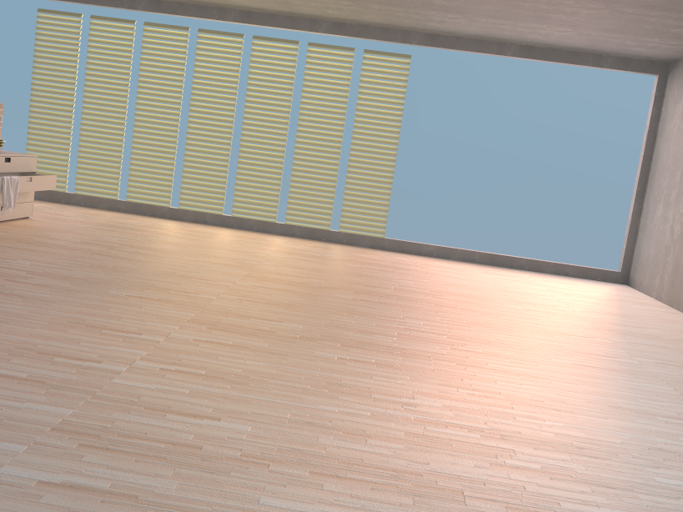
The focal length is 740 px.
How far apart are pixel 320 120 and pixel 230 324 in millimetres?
4881

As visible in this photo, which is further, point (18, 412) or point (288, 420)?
point (288, 420)

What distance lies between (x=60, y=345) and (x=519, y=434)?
1.97 metres

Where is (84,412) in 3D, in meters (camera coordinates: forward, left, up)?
(2.50, 0.88, -0.53)

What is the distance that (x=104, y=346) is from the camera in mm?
3284

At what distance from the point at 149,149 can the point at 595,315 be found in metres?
5.30

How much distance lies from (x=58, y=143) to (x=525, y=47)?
18.0ft

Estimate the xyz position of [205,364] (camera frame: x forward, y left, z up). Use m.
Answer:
(3.23, 0.60, -0.48)

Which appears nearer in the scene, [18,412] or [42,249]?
[18,412]

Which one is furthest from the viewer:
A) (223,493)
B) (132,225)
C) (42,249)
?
(132,225)

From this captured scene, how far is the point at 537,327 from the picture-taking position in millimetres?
5199

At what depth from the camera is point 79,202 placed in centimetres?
871

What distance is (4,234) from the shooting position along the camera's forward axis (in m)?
5.91

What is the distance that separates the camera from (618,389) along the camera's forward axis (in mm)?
3842

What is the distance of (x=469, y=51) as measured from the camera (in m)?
8.26

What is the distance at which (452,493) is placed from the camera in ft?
7.53

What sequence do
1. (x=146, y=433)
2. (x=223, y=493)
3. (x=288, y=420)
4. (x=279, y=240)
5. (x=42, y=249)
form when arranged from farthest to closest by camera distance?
1. (x=279, y=240)
2. (x=42, y=249)
3. (x=288, y=420)
4. (x=146, y=433)
5. (x=223, y=493)

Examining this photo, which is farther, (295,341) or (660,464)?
(295,341)

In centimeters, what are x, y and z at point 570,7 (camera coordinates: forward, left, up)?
(624, -191, 208)

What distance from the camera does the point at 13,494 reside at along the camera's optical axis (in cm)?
189

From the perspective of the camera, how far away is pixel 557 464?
8.74 feet

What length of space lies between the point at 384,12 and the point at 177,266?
3.56 metres

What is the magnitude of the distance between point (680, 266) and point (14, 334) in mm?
6047
